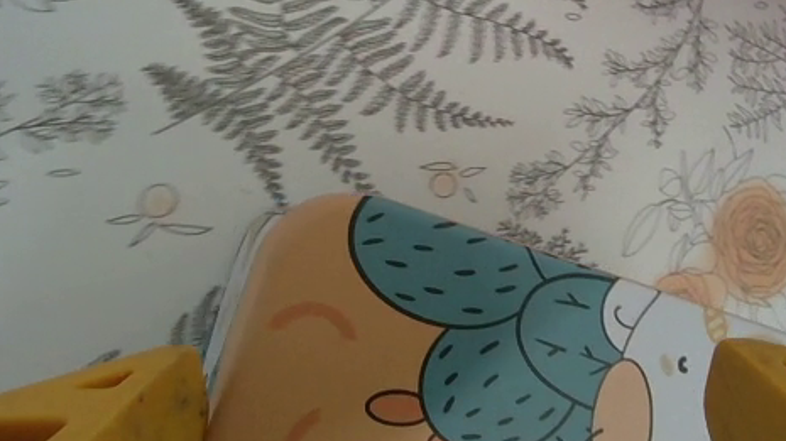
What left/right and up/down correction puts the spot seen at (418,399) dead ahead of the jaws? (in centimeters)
Left: 0.6 centimeters, down: 1.2 centimeters.

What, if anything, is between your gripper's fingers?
A flat-looking, orange-tan item with a teal and white cartoon design is between your yellow fingers, though it isn't clear that they are gripping it.

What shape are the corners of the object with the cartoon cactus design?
Rounded

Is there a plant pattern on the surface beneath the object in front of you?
Yes, the pale surface is printed with ferns, sprigs and flowers.

